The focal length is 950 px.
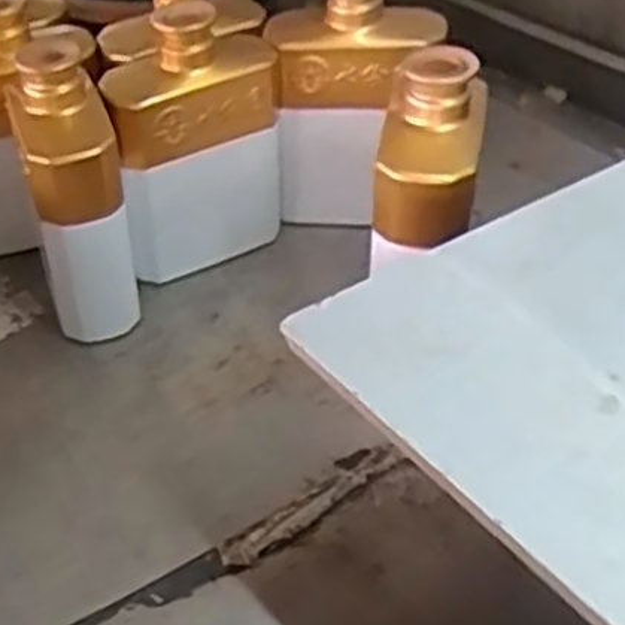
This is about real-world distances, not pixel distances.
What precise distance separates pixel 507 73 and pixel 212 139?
13.18 inches

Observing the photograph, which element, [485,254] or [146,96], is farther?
[146,96]

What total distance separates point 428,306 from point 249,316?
20.5 centimetres

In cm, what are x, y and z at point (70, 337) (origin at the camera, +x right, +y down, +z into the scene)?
(-15.3, 1.6, 58.9)

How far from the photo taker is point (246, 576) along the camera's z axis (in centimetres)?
46.0

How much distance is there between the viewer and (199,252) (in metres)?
0.64

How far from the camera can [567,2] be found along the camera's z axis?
2.624 feet

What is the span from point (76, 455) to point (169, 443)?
0.05m

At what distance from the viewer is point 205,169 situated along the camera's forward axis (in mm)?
604

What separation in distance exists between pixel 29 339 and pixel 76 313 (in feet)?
0.15

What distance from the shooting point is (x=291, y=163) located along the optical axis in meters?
0.64

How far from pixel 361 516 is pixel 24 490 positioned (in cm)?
18.3

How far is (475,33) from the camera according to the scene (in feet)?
2.59

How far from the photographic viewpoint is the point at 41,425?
540 mm

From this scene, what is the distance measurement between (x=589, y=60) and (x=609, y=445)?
20.41 inches

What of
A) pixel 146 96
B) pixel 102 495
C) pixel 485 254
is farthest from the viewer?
pixel 146 96

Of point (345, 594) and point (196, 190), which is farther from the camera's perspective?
point (196, 190)

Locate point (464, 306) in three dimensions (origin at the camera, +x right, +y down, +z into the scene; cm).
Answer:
(6.3, -0.1, 41.7)

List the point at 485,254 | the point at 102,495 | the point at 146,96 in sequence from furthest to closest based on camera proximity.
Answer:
the point at 146,96
the point at 102,495
the point at 485,254

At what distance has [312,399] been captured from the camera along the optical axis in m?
0.54

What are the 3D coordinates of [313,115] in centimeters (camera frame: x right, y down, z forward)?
(-0.1, -12.3, 62.4)

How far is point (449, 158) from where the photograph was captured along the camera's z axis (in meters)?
0.52

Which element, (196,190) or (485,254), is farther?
(196,190)
